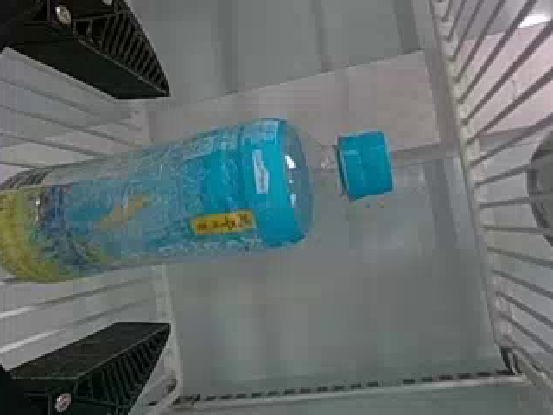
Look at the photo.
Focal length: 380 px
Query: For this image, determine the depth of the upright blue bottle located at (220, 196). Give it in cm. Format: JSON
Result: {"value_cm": 16.2}
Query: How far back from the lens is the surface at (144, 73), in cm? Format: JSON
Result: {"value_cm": 16.1}
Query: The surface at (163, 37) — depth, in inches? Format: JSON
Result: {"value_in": 15.4}
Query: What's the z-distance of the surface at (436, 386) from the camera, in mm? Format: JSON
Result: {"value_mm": 276}
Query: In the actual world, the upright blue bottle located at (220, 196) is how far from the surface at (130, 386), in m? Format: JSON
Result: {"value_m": 0.079}
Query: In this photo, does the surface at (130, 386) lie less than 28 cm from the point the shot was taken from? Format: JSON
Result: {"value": true}
